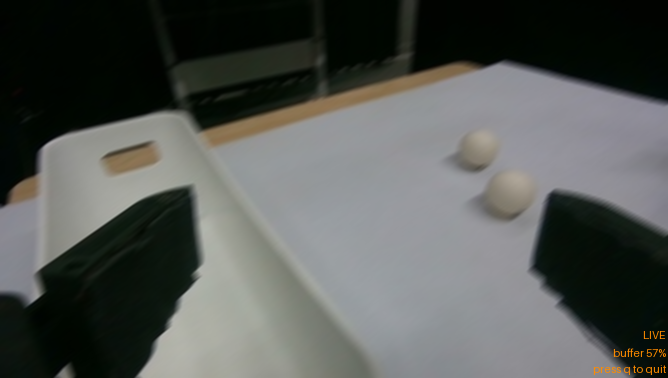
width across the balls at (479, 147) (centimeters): 4
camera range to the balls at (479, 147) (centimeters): 35
